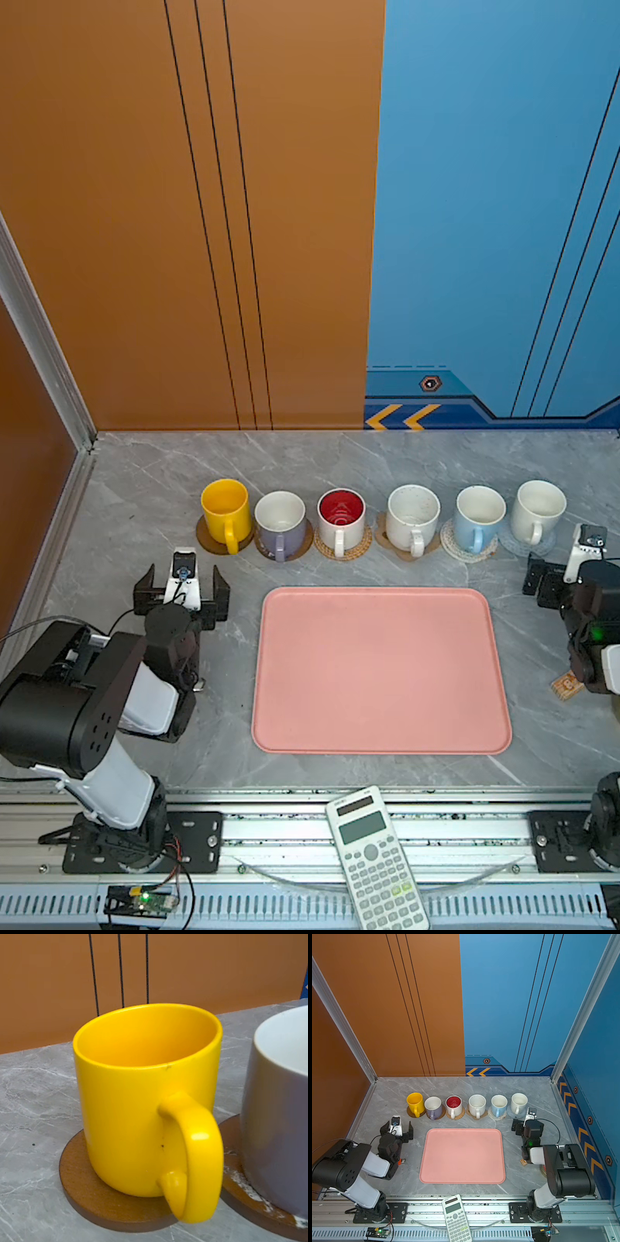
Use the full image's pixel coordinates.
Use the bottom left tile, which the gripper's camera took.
A string stretched from the spot at (75, 1199) to the spot at (296, 996) would measure 45 cm.
The actual distance between the spot at (202, 975) and the spot at (40, 1107) is close to 30 cm.
The z-distance from the camera to the spot at (255, 1094) is 20 cm.
